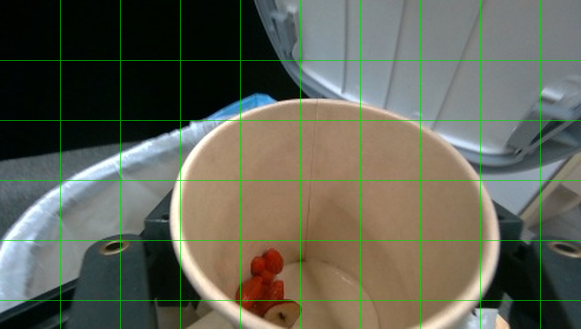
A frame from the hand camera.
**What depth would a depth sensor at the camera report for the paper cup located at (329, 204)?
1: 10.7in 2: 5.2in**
2

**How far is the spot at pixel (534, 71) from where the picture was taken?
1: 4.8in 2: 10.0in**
1

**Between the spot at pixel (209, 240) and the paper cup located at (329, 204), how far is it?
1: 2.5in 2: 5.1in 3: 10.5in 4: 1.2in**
1

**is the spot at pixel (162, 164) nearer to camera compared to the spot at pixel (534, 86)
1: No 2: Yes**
1

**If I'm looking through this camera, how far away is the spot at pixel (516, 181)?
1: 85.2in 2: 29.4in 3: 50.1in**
3

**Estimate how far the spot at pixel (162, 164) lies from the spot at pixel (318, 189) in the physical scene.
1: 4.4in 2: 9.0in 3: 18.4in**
1

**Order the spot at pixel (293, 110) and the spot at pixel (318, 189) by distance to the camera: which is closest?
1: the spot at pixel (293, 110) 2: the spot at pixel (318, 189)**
1

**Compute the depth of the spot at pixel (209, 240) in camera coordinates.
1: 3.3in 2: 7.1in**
1

